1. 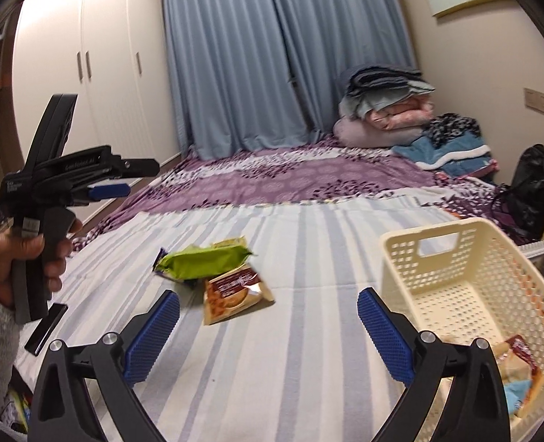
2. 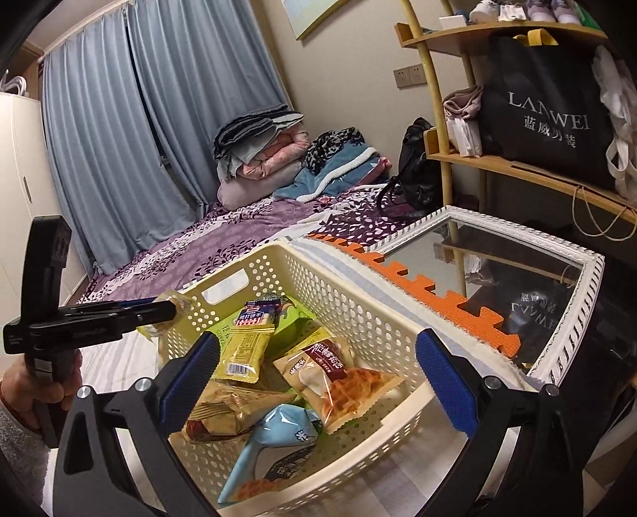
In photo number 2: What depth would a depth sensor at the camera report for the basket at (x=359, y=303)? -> Depth: 7.7 inches.
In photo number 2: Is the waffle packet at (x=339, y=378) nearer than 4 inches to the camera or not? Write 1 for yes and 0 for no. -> 0
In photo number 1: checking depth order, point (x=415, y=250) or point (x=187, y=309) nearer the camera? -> Point (x=415, y=250).
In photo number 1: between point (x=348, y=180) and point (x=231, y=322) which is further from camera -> Point (x=348, y=180) is the farther one.
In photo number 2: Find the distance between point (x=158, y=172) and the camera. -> About 49.3 inches from the camera.
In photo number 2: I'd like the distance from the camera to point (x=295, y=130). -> The camera is 50.6 inches from point (x=295, y=130).
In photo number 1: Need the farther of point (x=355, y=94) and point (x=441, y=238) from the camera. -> That's point (x=355, y=94).
